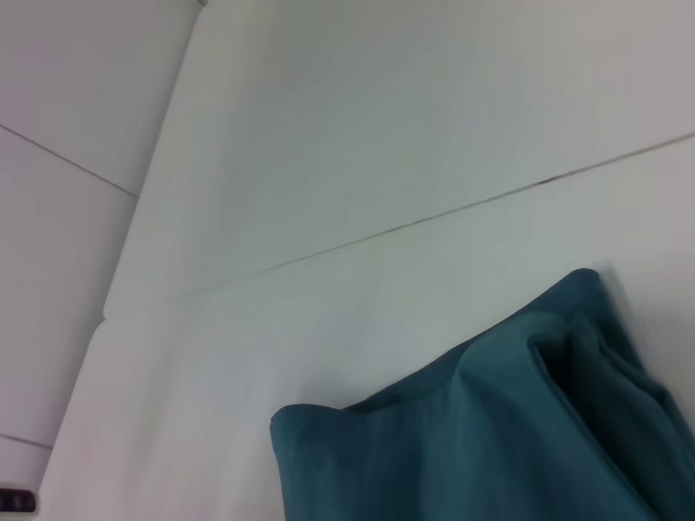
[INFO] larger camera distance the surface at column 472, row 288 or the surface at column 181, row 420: surface at column 181, row 420
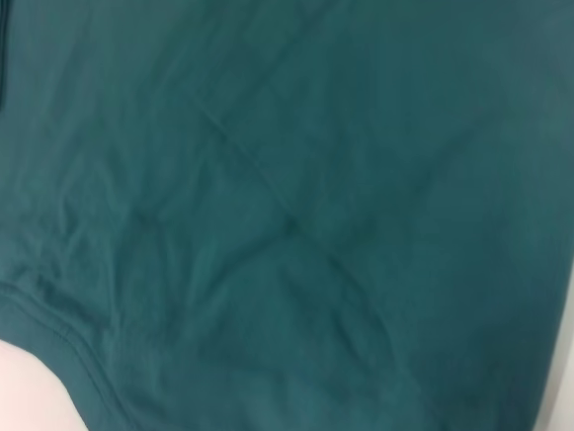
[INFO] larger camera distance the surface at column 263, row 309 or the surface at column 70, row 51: surface at column 70, row 51
